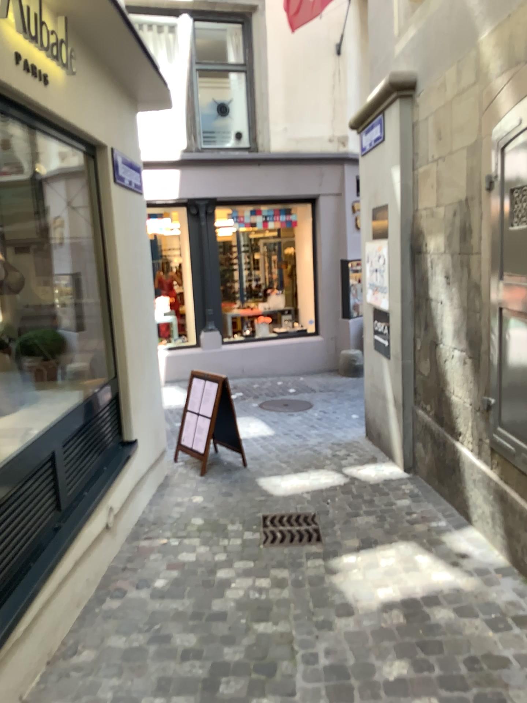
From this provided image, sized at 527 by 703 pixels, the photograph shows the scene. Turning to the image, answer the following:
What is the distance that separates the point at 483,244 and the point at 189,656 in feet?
7.88

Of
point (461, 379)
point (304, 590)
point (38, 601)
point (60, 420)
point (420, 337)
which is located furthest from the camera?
point (420, 337)

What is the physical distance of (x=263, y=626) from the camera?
8.50 ft

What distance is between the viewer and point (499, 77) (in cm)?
272

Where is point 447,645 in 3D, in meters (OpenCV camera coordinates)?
(0.74, 1.20, 2.35)

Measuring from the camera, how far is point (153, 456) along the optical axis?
4.54 metres

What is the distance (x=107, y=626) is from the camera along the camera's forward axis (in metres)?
2.60

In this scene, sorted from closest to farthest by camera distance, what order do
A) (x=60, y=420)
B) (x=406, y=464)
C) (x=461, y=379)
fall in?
(x=60, y=420), (x=461, y=379), (x=406, y=464)

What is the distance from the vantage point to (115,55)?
11.1ft

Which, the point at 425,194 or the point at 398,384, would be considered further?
the point at 398,384

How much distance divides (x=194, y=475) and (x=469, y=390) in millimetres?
2455

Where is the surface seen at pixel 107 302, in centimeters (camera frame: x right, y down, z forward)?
(-100, -30, 366)

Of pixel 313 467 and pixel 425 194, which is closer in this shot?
pixel 425 194

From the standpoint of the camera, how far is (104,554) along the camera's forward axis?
3129 millimetres

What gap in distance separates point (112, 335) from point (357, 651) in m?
2.31

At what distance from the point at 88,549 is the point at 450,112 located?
3.15 m

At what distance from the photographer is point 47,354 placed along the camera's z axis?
372 centimetres

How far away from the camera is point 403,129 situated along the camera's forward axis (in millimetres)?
4289

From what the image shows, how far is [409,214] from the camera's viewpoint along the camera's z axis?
4.32 metres

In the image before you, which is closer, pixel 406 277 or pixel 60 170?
pixel 60 170

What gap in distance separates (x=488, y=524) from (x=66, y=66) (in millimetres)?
3239

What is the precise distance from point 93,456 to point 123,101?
7.61 ft

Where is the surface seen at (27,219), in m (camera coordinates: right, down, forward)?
(-1.50, -0.82, 3.66)
